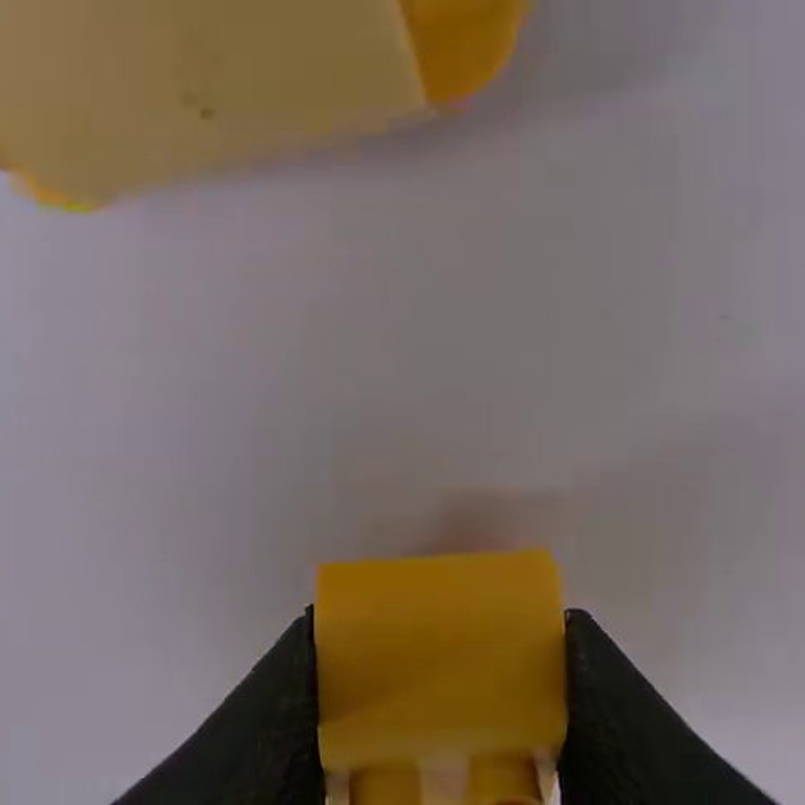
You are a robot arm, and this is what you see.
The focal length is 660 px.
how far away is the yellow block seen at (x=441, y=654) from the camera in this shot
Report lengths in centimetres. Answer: 8.3
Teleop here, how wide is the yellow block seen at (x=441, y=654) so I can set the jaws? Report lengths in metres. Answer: 0.031
